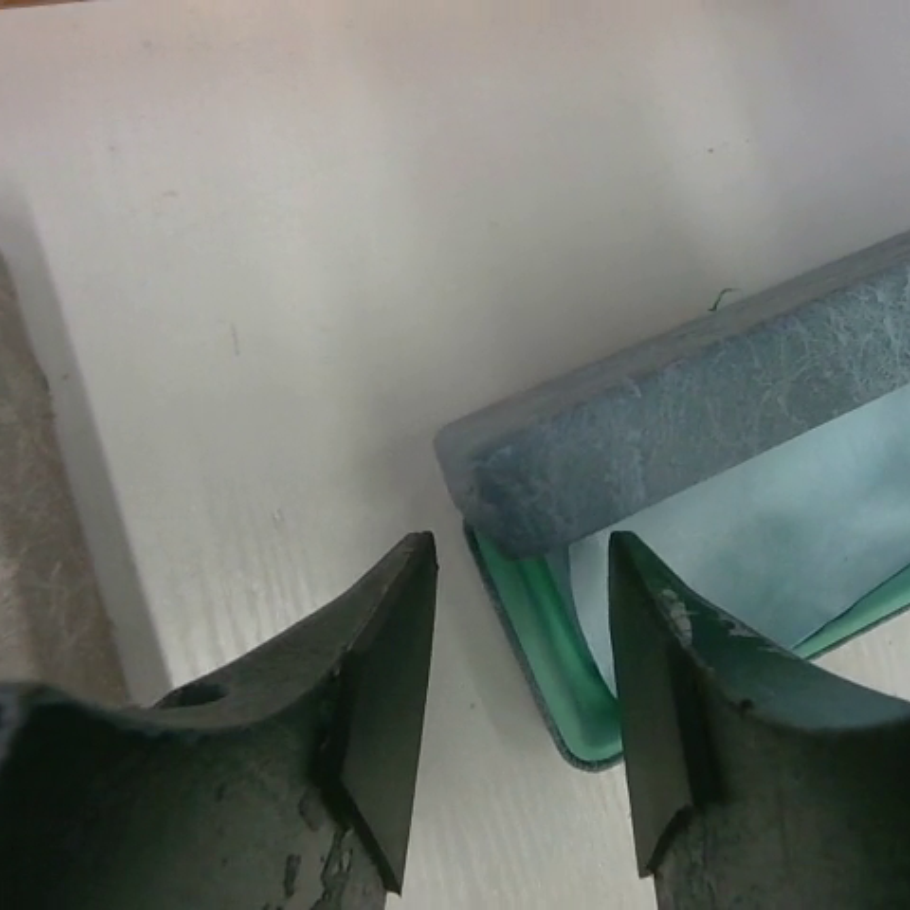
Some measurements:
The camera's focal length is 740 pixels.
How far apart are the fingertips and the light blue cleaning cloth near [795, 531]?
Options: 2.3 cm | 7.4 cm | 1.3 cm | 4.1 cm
7.4 cm
